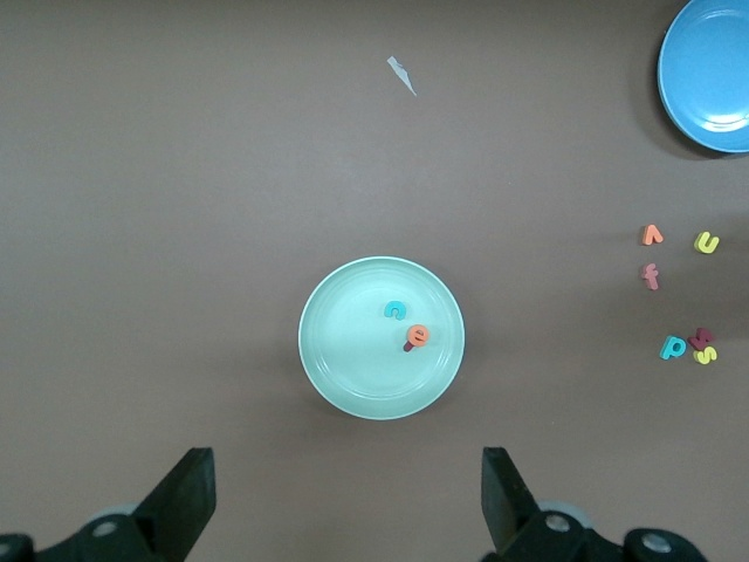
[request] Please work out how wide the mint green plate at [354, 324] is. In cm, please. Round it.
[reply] 20
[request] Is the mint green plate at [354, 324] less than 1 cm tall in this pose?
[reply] No
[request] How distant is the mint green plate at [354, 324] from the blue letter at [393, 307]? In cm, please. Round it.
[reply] 5
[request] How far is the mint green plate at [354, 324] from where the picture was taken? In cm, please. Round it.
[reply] 56
